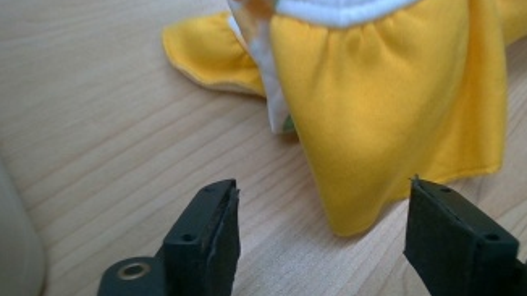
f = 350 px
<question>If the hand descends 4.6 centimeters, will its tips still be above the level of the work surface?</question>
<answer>No.</answer>
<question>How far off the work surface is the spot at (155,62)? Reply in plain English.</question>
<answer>Its height is 0.0 centimeters.</answer>
